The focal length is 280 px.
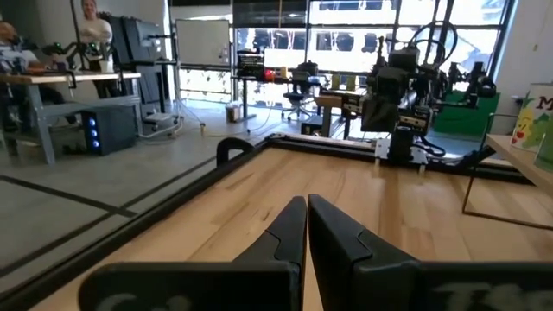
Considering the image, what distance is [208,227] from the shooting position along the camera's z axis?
43.3 centimetres

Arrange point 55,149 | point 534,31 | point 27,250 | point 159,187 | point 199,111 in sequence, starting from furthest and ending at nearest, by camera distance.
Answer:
point 199,111 > point 534,31 > point 55,149 > point 159,187 > point 27,250

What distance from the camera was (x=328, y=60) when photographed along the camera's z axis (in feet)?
14.369

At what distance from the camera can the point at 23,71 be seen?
271.3 cm

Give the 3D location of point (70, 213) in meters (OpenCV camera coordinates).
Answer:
(-1.463, 0.390, 1.939)

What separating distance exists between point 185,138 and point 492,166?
3596 millimetres

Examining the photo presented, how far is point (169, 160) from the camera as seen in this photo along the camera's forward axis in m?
3.004

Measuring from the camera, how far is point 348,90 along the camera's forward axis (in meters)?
2.144

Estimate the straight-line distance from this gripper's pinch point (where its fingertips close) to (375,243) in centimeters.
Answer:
4.4

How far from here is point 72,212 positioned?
196.4cm

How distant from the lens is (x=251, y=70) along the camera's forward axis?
4.323 meters

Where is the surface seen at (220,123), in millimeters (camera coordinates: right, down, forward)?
(-930, -557, 4450)

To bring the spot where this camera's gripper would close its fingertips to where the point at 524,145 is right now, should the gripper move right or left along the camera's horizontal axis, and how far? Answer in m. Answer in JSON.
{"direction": "right", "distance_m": 0.317}

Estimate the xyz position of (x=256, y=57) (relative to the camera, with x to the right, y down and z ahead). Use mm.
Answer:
(-356, -1548, 4295)

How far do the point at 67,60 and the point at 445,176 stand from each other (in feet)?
12.128

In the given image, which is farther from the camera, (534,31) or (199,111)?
(199,111)

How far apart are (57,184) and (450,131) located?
4.599 metres

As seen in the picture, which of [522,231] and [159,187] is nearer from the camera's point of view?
[522,231]

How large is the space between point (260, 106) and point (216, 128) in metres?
1.127

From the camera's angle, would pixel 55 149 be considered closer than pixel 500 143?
No

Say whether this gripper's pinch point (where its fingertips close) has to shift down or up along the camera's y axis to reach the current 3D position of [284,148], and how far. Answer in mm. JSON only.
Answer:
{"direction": "up", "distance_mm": 48}

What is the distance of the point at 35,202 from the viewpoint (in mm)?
2077

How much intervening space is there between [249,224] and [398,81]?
38.3cm

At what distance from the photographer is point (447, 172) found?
690 mm

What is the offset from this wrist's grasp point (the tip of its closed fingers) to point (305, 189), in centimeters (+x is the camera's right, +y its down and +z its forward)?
(4.3, 4.5, 46.2)

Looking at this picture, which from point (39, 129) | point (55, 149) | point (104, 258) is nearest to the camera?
point (104, 258)

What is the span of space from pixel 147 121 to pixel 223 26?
6.203 feet
